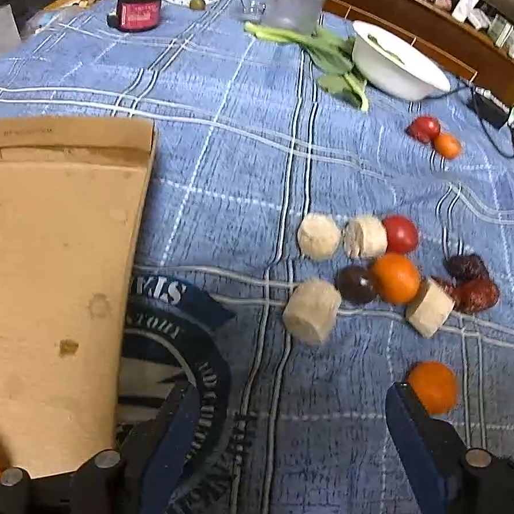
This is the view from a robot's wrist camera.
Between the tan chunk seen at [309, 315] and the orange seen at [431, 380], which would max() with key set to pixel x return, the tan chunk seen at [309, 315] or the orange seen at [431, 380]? the orange
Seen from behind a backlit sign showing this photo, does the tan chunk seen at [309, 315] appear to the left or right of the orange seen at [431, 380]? right
